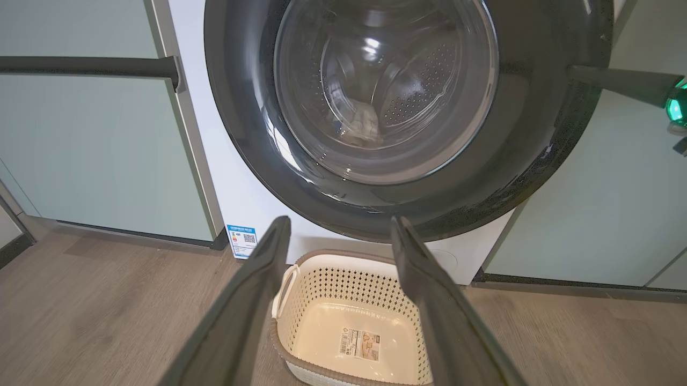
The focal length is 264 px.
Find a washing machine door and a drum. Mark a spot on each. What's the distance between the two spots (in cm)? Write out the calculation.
Washing machine door: pixel (242, 134), depth ≈ 43.6 cm
Drum: pixel (419, 92), depth ≈ 40.6 cm
Gap in the image plane ≈ 29.2 cm
Depth gap = 43.6 − 40.6 = 3.0 cm
Total distance = √(gap in the image plane² + depth gap²) = √(29.2² + 3.0²) = 29.4 cm
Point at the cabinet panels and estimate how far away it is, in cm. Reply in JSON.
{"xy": [92, 161], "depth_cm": 54.4}
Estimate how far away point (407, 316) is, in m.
0.580
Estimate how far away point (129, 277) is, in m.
0.681
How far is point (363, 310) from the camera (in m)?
0.603
